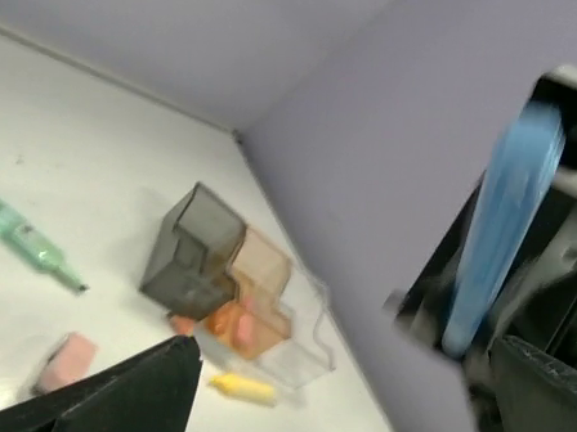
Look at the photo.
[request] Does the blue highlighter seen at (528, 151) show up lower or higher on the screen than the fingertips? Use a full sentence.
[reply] The blue highlighter seen at (528, 151) is higher in the picture.
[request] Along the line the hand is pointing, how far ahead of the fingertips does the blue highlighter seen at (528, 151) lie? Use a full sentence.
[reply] The fingertips would draw level with the blue highlighter after a forward move of 0.9 centimetres.
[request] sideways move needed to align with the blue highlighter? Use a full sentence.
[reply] Seen from the wrist camera, the blue highlighter is offset from the fingertips by 4.2 centimetres to the right.
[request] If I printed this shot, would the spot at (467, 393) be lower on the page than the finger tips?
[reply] Yes.
